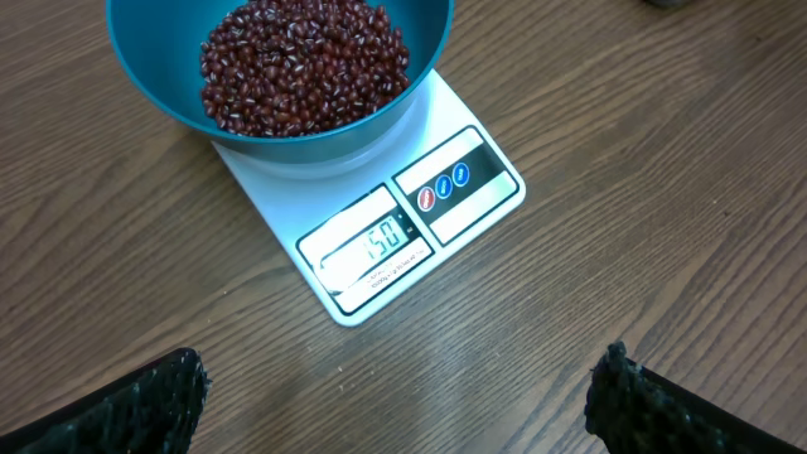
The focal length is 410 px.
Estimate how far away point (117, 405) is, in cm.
6.9
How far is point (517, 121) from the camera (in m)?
0.302
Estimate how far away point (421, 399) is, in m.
0.246
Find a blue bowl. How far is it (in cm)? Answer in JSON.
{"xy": [160, 29], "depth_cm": 21.9}
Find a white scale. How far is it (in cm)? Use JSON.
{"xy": [371, 213], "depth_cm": 25.6}
